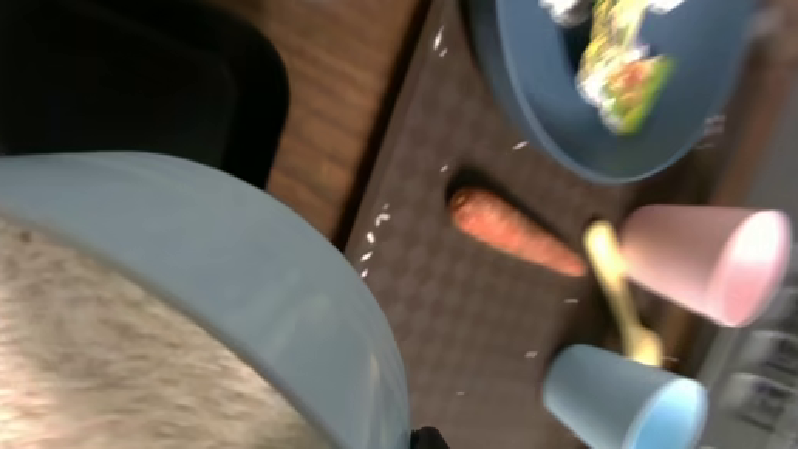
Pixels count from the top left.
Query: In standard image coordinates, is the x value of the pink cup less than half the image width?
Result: No
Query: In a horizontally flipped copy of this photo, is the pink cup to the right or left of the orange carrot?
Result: Left
